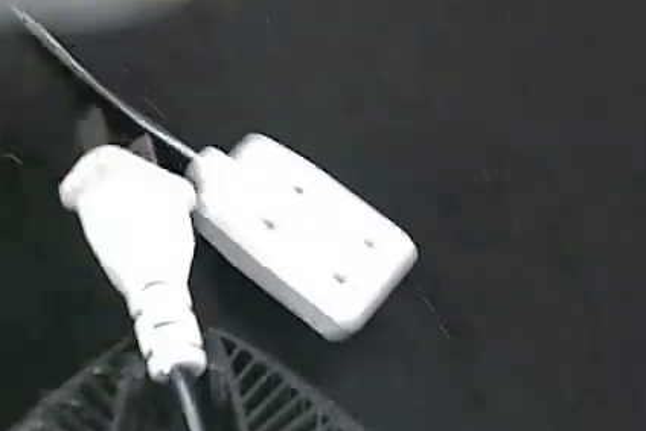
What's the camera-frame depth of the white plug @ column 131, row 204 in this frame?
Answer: 13.4 centimeters
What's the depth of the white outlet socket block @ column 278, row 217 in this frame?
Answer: 17.2 centimeters
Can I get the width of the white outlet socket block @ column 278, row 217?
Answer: 3.3 centimeters
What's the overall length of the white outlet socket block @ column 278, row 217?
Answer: 6.0 centimeters
